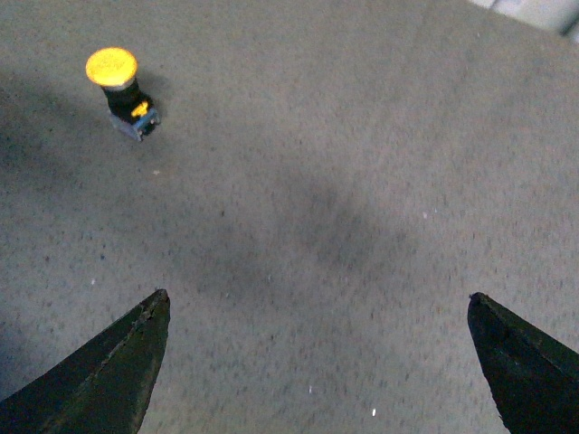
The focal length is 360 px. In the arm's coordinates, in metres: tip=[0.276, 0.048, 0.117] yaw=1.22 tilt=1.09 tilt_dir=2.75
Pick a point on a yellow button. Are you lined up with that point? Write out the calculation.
Yellow button: pixel (111, 67)
Going straight down, the gripper lands at: (275, 388)
Error right in the picture ≈ -0.141 m
Error up in the picture ≈ 0.209 m
Picture right, in the arm's axes = (cos(yaw), sin(yaw)) = (cos(1.22), sin(1.22)) = (0.344, 0.939)
Picture up, in the arm's axes = (-sin(yaw), cos(yaw)) = (-0.939, 0.344)
Move = error right × picture right + error up × picture up = -0.141 × (0.344, 0.939) + 0.209 × (-0.939, 0.344) = (-0.245, -0.061) m
Goal = tip + move = (0.276, 0.048) + (-0.245, -0.061) = (0.031, -0.013) m
Distance to move = √((-0.245)² + (-0.061)²) = 0.252 m
Lined up (within 0.02 m)? 0.252 ≥ 0.02, so no
